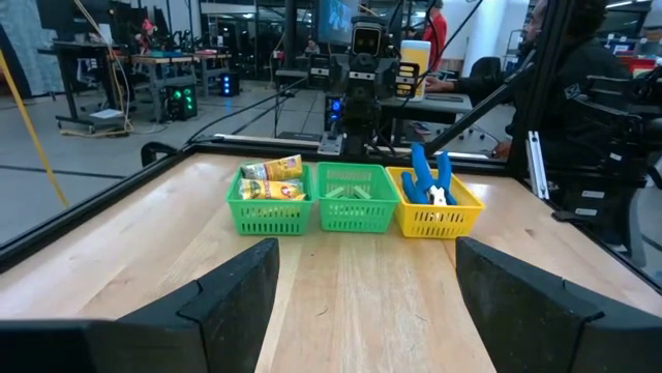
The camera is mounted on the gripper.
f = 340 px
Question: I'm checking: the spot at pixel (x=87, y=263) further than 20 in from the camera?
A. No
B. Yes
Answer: A

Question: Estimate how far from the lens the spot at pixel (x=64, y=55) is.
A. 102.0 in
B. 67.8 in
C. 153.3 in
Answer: C

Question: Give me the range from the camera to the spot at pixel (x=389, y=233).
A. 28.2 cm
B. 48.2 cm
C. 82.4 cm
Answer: B

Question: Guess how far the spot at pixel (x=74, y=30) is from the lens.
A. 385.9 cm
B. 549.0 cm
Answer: A

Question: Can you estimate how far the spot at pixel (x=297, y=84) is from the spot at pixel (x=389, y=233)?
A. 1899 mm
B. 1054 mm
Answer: B

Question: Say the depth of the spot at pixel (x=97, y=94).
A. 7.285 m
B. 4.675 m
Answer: B

